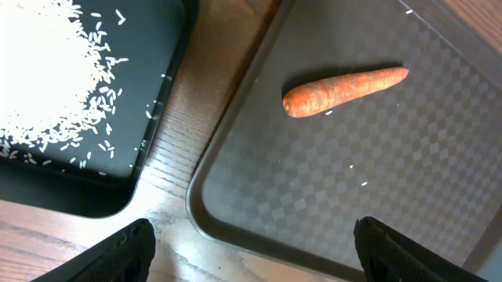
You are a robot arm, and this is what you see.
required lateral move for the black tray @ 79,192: left
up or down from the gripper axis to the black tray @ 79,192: down
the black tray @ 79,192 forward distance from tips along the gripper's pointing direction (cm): 9.5
